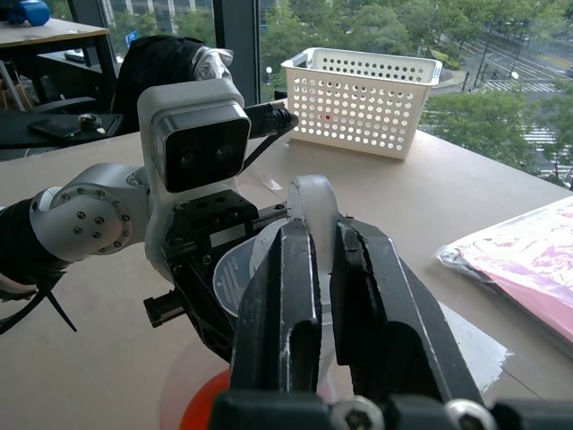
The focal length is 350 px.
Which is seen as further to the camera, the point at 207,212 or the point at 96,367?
the point at 96,367

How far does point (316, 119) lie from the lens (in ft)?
2.03

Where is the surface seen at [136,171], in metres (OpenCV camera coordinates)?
(-0.101, -0.032, 0.249)

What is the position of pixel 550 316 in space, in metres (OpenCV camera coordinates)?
(0.238, 0.088, 0.309)

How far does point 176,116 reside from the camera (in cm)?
15.3

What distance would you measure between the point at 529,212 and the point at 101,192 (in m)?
0.46

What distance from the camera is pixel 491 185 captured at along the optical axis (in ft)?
1.69

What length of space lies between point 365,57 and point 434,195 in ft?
1.02

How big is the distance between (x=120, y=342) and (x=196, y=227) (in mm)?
195

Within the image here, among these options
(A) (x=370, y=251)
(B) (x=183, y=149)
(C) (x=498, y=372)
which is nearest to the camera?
(A) (x=370, y=251)

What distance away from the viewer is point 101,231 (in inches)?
9.43

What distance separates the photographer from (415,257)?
0.40 metres

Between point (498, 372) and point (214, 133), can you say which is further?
point (498, 372)

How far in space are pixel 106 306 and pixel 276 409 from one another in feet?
1.12

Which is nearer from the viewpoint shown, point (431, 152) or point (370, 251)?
point (370, 251)

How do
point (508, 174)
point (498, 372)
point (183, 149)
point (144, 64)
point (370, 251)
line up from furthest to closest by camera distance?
point (144, 64) > point (508, 174) > point (498, 372) > point (183, 149) > point (370, 251)

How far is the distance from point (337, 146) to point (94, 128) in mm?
621

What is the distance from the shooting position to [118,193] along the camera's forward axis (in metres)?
0.23

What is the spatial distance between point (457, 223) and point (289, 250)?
0.43 m

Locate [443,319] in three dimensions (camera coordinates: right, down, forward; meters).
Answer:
(0.030, 0.019, 0.064)

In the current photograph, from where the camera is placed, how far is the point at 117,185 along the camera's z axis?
23.4 cm

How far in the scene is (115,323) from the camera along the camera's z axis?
327 mm

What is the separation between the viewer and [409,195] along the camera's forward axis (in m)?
0.50
